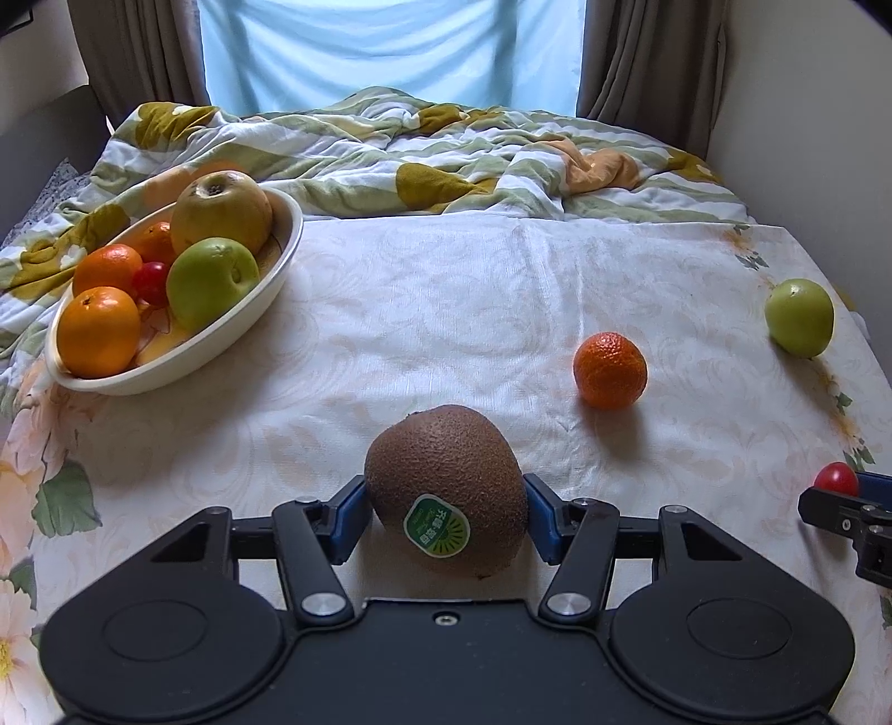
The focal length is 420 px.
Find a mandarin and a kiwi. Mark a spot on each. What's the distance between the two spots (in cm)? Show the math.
Mandarin: pixel (608, 363), depth ≈ 17.1 cm
Kiwi: pixel (444, 467), depth ≈ 11.7 cm
Gap in the image plane ≈ 7.8 cm
Depth gap = 17.1 − 11.7 = 5.4 cm
Straight-line distance = √(gap in the image plane² + depth gap²) = √(7.8² + 5.4²) = 9.5 cm
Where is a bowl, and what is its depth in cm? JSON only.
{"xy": [174, 363], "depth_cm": 16.8}
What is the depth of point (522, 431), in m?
0.180
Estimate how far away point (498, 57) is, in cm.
104.5
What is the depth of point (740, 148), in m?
0.806
